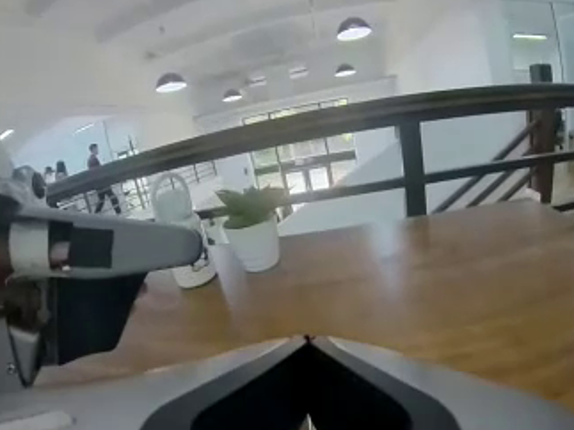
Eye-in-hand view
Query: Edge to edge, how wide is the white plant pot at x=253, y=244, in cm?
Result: Around 8.2 centimetres.
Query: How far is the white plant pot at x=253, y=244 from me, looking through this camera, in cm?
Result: Around 47.4 centimetres.
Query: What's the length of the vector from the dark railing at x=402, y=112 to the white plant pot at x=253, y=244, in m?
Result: Around 0.503 metres.
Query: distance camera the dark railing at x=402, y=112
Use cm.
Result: Around 66.5 centimetres.
